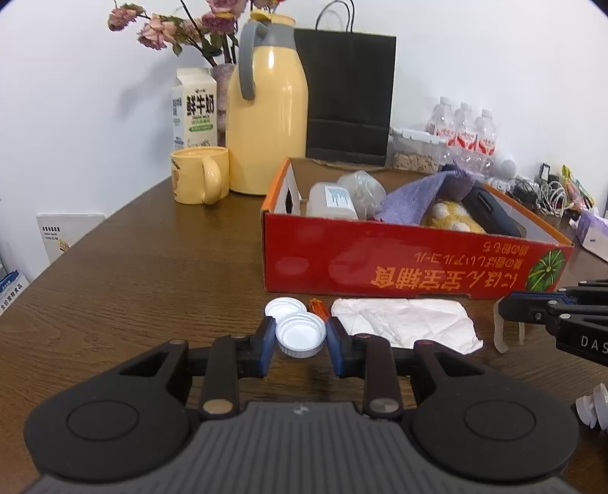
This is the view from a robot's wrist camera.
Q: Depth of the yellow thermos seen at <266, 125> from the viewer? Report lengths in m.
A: 0.403
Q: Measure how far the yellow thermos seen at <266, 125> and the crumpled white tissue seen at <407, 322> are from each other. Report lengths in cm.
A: 35.0
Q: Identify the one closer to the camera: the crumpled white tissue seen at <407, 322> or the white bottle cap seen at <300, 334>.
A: white bottle cap
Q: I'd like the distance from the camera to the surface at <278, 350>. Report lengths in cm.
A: 18.1
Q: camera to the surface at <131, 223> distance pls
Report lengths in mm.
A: 348
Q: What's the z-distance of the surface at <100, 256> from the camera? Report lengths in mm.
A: 268
